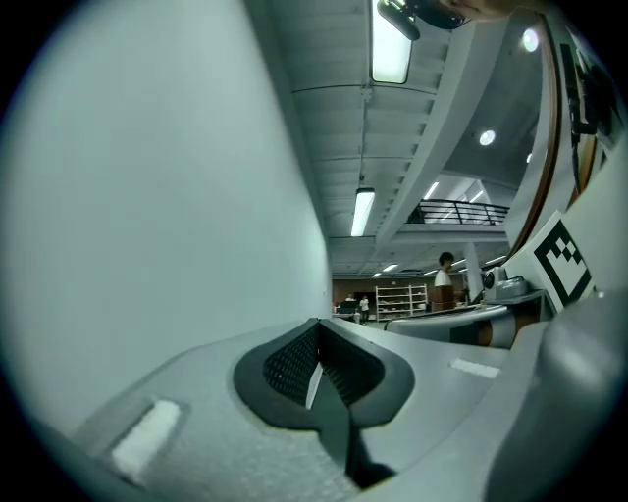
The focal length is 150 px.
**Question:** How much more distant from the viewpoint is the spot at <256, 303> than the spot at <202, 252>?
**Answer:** Depth difference is 20.3 centimeters.

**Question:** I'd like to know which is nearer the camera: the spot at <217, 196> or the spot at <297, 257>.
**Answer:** That would be the spot at <217, 196>.

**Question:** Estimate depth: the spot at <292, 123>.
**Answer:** Approximately 85.2 centimeters.

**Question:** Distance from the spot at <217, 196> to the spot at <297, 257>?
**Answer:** ~71.4 centimeters

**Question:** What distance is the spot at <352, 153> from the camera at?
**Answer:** Maybe 128.5 centimeters.

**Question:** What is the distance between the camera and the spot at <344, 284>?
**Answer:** I'd say 410.1 centimeters.

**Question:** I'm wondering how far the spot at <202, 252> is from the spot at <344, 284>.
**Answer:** It's about 411.1 centimeters.

